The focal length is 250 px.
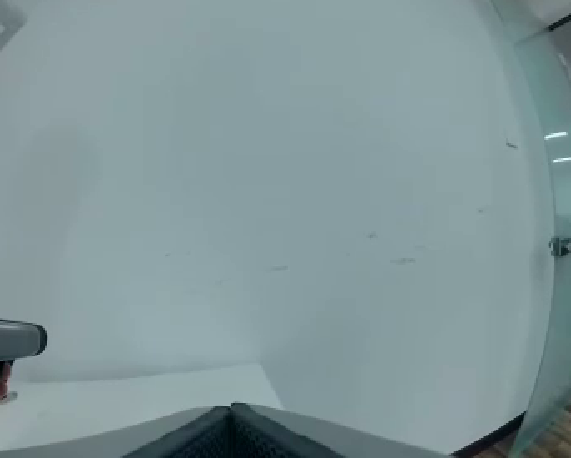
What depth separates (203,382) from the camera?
1.678ft

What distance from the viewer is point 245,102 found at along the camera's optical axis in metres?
0.671

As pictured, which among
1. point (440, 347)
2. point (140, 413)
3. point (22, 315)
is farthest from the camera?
point (440, 347)

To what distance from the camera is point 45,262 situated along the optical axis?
0.503 meters

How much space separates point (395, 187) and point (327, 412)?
28.22 inches

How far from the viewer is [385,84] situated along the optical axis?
2.573 ft

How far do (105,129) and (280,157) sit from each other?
0.483 m

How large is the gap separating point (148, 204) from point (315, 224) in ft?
1.446

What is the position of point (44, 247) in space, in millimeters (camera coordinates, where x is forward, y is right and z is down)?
(506, -659, 19)

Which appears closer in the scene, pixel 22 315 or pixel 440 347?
pixel 22 315

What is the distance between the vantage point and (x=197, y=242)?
0.614 meters

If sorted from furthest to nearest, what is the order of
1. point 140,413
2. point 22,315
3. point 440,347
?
point 440,347 → point 22,315 → point 140,413

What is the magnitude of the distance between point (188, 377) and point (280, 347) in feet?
0.862

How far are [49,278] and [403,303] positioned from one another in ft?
3.465

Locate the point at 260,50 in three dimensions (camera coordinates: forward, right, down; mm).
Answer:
(695, -53, -528)

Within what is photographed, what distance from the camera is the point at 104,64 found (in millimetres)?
585

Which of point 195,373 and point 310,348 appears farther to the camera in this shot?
point 310,348

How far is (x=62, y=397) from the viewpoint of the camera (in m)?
0.373

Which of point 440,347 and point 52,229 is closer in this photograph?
point 52,229

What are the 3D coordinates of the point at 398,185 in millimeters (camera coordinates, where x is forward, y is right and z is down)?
(764, 340, -136)

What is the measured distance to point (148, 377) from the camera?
52.1cm

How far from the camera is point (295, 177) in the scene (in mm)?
688

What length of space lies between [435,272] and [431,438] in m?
0.702
